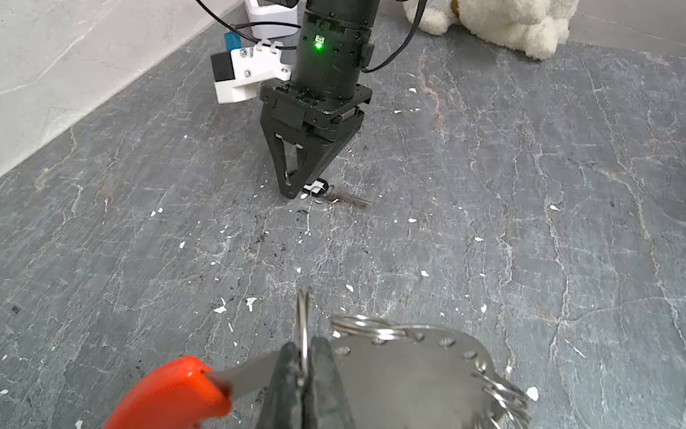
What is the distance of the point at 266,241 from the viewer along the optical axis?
0.36 metres

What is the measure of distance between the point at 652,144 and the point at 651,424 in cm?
26.7

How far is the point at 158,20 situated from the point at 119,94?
0.15 meters

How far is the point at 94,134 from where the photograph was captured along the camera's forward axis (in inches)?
18.23

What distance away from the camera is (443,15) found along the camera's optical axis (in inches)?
21.50

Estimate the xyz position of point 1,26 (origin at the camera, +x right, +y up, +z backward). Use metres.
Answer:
(-0.395, 0.201, -0.384)

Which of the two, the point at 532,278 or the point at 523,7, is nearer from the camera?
the point at 532,278

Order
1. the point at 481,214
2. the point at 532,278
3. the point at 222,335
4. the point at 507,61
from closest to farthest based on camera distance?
the point at 222,335 → the point at 532,278 → the point at 481,214 → the point at 507,61

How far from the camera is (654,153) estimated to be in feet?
1.35

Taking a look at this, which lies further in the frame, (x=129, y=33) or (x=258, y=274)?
(x=129, y=33)

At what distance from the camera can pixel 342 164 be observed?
0.41 meters

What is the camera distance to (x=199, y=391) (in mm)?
94

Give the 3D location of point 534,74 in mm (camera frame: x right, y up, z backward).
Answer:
(243, 171, -503)

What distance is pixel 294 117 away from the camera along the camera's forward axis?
0.29m

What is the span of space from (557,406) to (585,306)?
77mm

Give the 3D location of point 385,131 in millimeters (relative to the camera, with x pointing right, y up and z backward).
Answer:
(48, 92, -445)

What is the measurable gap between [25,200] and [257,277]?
28.9 centimetres

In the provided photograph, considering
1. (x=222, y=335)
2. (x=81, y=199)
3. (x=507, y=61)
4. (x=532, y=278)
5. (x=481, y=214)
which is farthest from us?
(x=507, y=61)

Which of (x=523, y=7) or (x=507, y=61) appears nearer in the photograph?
(x=523, y=7)

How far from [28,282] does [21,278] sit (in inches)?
0.44

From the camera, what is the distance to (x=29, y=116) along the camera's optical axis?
44.4 cm

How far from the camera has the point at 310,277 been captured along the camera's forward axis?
337 mm

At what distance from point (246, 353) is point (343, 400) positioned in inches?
9.39
